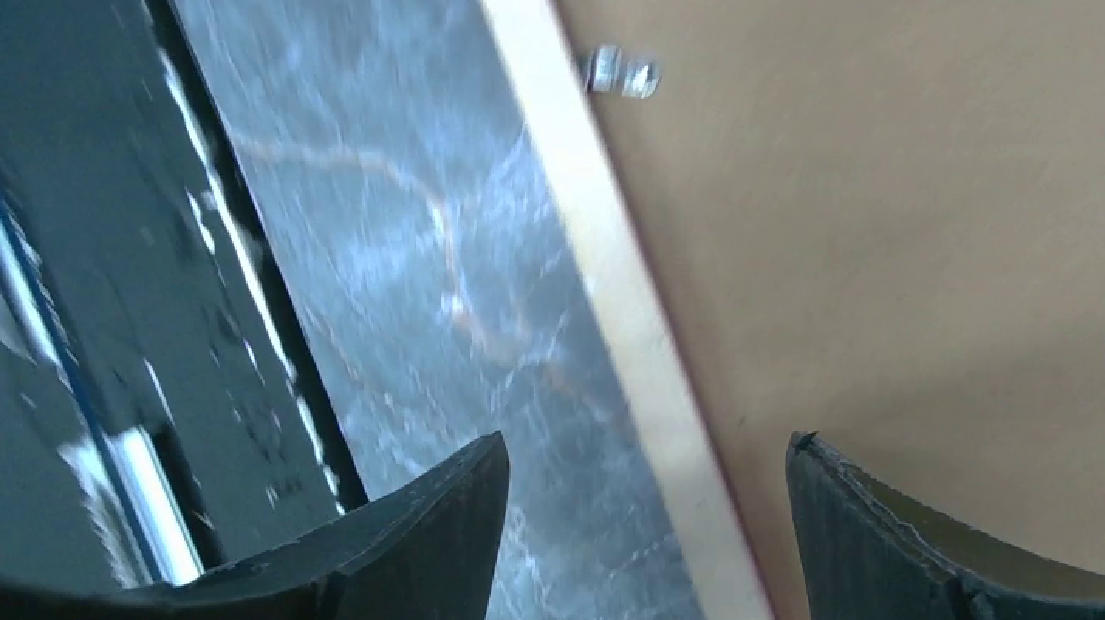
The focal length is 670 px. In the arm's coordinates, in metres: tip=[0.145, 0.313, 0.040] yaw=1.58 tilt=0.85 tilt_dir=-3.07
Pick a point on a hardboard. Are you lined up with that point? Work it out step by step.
Hardboard: pixel (968, 197)
Where the gripper would land if lowered vertically: (649, 440)
Gap right in the picture ~ 0.079 m
Gap up in the picture ~ 0.060 m
Picture right, in the arm's axes = (cos(yaw), sin(yaw)) = (cos(1.58), sin(1.58)) = (-0.009, 1.000)
Picture up, in the arm's axes = (-sin(yaw), cos(yaw)) = (-1.000, -0.009)
Move = gap right * picture right + gap up * picture up = 0.079 * (-0.009, 1.000) + 0.060 * (-1.000, -0.009) = (-0.061, 0.078) m
Goal = tip + move = (0.145, 0.313) + (-0.061, 0.078) = (0.084, 0.391) m
Length of the move = sqrt((-0.061)**2 + 0.078**2) = 0.099 m
Lined up (within 0.02 m)? 0.099 >= 0.02, so no
